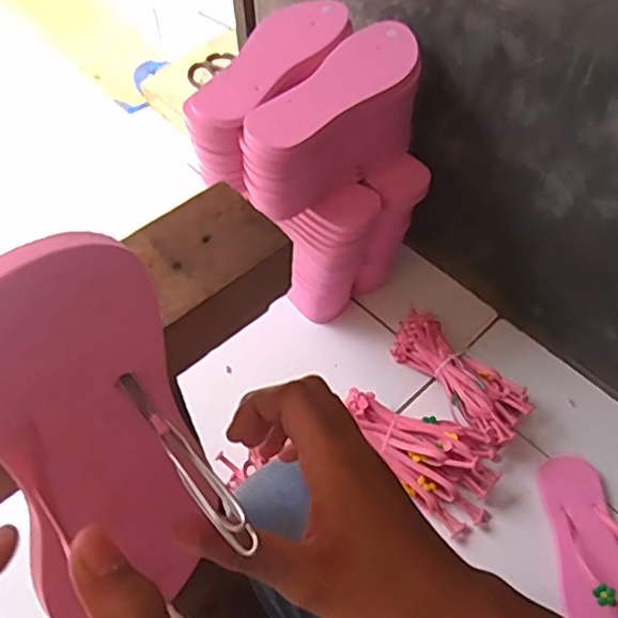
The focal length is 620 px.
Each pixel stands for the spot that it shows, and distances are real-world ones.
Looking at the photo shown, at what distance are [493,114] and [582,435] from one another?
0.44m

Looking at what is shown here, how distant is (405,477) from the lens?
2.529ft

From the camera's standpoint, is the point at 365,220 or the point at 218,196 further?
the point at 365,220

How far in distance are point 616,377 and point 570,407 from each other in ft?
0.23

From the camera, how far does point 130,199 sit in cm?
127.1

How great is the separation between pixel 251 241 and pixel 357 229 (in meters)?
0.49

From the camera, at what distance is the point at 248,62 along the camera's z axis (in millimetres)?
714

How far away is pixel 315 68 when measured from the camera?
2.304ft

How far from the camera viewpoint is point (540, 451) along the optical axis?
2.654ft

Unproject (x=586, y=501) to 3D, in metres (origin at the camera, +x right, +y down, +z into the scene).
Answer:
(0.335, 0.233, 0.754)

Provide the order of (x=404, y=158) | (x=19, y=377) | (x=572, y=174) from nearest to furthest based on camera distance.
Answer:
1. (x=19, y=377)
2. (x=572, y=174)
3. (x=404, y=158)

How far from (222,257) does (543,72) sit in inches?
20.77

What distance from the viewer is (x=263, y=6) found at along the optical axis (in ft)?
3.11

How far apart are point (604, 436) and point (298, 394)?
682 millimetres

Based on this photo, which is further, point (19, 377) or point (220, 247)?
point (220, 247)

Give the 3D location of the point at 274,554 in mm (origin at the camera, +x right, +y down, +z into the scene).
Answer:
(-15, 107, 273)

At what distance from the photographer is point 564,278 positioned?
0.81 m

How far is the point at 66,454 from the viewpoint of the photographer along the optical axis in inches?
9.33

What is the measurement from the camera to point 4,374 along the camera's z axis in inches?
8.17

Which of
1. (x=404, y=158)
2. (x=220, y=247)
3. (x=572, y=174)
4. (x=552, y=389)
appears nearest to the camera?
(x=220, y=247)

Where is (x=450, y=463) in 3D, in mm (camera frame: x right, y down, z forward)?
(170, 185, 746)

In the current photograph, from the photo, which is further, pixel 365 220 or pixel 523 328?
pixel 523 328

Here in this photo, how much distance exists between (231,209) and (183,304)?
5.7 centimetres
